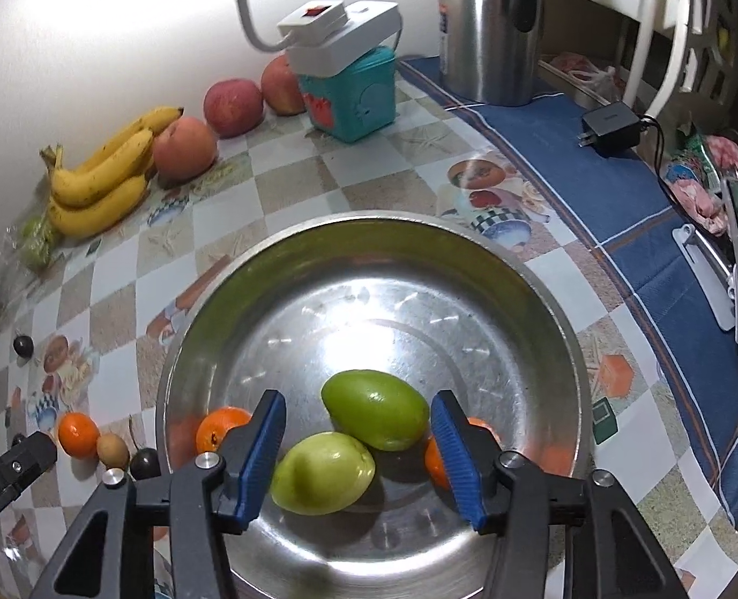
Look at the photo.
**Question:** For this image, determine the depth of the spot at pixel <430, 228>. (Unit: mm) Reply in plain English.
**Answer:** Somewhere near 194 millimeters.

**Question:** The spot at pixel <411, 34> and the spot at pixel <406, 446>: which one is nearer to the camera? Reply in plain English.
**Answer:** The spot at pixel <406, 446> is nearer.

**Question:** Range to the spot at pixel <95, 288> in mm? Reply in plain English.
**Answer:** 246 millimeters, roughly.

